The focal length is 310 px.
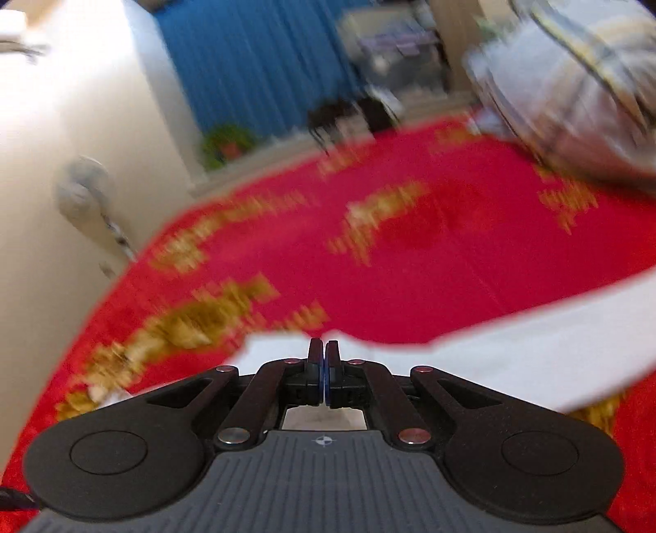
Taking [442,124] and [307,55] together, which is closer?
[442,124]

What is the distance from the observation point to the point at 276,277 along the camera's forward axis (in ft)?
1.804

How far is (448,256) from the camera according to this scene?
435 millimetres

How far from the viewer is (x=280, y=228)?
0.753 m

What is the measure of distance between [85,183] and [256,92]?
1.465 metres

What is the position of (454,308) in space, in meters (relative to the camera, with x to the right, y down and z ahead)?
(0.156, 0.040, 0.344)

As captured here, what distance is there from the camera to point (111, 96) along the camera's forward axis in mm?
1420

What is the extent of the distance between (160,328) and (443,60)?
7.088 ft

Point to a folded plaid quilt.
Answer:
(574, 90)

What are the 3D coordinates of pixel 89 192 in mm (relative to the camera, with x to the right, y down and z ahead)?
(-1436, -505, 1423)

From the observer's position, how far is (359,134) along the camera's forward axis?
69.05 inches

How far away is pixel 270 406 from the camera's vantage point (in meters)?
0.070

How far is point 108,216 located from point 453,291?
2.102 metres

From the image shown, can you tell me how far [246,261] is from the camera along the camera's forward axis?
2.162ft

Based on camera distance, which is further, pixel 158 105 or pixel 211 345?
pixel 158 105

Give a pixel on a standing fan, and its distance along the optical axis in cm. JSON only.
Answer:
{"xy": [86, 197], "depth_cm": 142.5}

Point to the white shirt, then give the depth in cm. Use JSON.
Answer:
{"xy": [533, 349], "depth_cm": 24.0}

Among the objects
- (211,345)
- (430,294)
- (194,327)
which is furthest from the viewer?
(194,327)

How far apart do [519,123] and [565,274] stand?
0.489 meters

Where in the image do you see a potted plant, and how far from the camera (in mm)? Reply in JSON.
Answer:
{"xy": [226, 144], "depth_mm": 2023}

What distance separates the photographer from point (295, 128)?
2.279 meters
